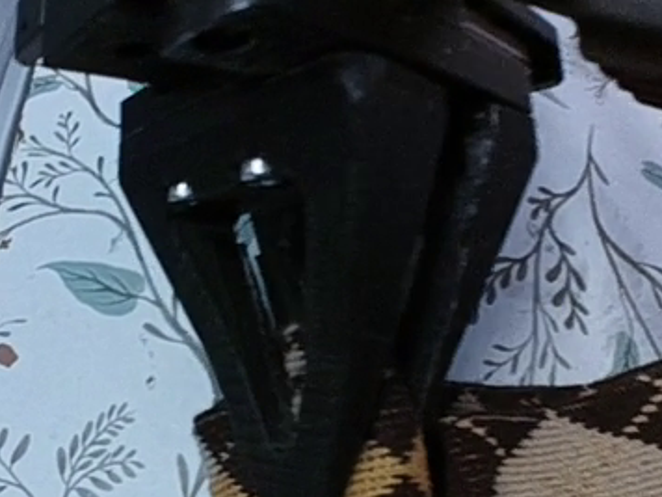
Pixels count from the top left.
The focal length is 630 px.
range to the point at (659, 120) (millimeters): 196
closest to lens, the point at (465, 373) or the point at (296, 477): point at (296, 477)
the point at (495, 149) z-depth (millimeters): 104
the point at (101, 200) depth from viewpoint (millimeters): 181
